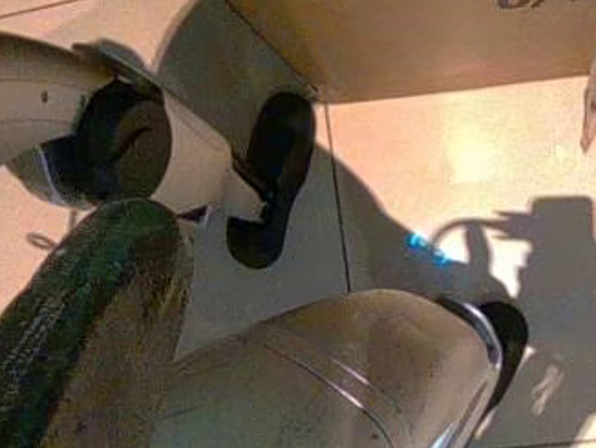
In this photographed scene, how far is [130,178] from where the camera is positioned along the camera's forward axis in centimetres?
43.8

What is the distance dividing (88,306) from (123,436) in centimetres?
1.5

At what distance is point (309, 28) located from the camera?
52.5 centimetres

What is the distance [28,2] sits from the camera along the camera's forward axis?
0.881 metres

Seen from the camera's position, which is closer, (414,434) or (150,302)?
(150,302)

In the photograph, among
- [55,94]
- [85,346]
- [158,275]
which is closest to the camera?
[85,346]

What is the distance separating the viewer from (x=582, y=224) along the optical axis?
2.228 feet

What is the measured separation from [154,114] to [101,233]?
1.239 feet

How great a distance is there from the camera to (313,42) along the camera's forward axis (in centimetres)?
55.6

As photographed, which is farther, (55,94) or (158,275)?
(55,94)

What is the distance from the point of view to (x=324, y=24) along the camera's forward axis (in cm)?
52.0

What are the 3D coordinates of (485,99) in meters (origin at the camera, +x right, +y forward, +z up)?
(0.185, 0.712, 0.123)

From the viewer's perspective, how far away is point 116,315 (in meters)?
0.077

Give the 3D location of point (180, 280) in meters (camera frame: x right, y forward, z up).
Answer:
(-0.016, 0.100, -0.008)

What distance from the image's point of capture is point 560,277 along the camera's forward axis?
68.2 cm

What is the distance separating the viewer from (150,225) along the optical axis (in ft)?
0.300

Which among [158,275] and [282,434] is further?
[282,434]

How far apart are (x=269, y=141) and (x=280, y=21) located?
23.1 centimetres

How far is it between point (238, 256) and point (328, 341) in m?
0.524

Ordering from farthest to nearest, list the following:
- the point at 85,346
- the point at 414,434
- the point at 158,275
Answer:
the point at 414,434
the point at 158,275
the point at 85,346

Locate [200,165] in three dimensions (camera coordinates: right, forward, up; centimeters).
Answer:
(-7.1, 53.8, 4.2)

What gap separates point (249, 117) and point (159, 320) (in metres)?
0.706

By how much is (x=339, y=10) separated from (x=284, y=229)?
299 millimetres
